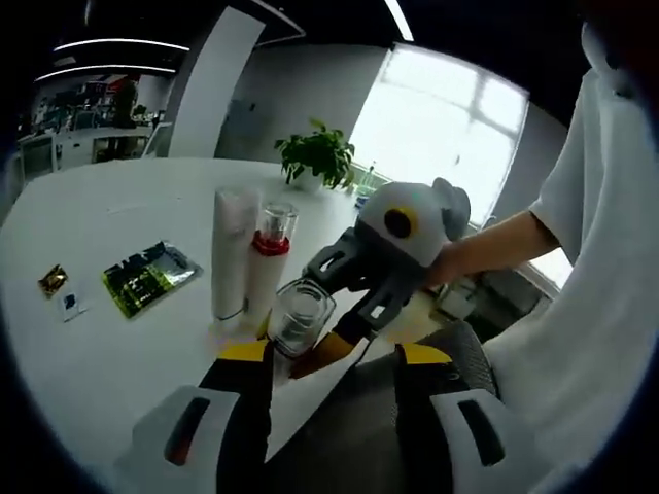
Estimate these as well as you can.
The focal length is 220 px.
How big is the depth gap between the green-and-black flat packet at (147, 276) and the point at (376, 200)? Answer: 0.072 m
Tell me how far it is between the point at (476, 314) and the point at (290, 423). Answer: 2.337 m
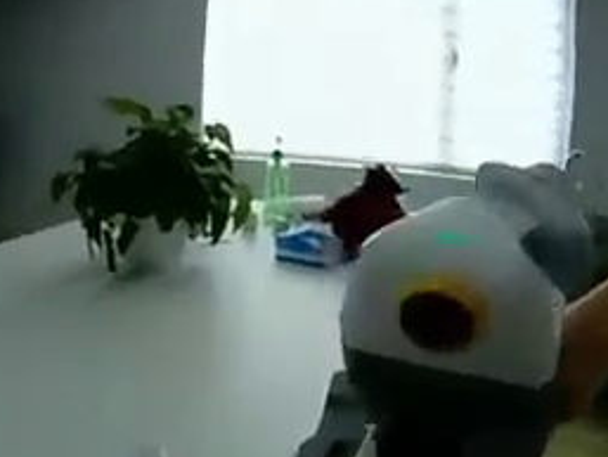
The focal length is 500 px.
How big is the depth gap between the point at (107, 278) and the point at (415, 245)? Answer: 0.797 m
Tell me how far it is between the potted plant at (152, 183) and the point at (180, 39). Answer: 1.822 m
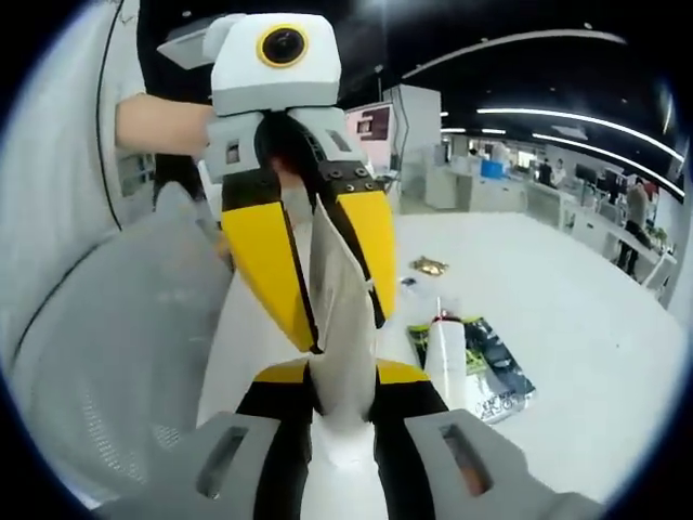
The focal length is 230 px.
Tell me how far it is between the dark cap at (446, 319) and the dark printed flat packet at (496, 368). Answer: 0.089 m
